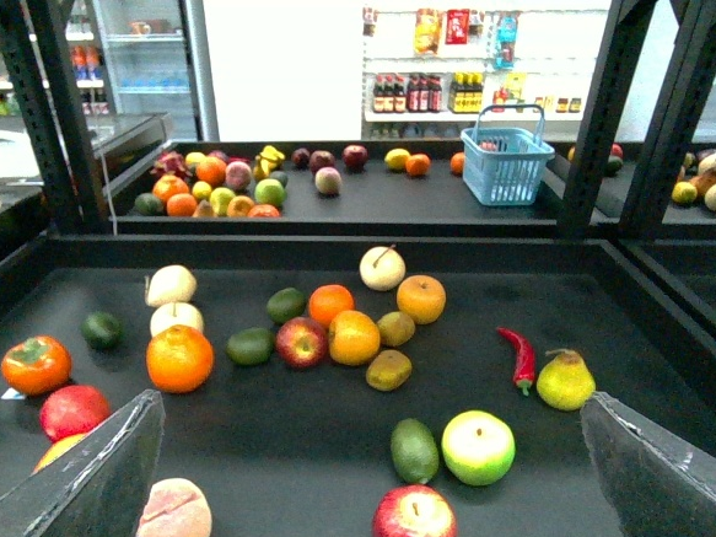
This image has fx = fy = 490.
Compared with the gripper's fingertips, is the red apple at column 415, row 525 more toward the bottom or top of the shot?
Bottom
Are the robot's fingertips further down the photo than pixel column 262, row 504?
No
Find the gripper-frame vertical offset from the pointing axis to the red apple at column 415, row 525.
Down by 35.0 cm
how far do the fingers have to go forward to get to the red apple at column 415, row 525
22.1 cm
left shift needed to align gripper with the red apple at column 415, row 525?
No
